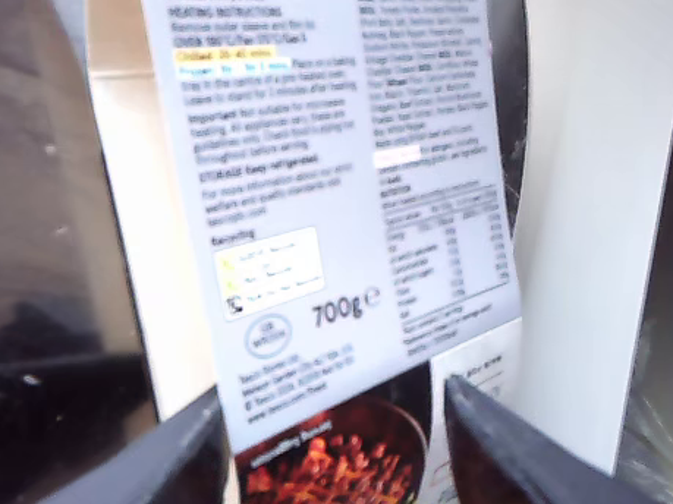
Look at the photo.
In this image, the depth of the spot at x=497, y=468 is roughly 4.0 inches.
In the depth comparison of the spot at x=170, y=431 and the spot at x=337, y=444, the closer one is the spot at x=170, y=431.
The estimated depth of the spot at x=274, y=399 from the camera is 4.7 inches.
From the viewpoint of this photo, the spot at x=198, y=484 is 4.2 inches away.
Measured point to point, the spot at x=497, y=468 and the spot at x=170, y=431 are 2.0 inches apart.
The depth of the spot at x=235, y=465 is 4.5 inches.
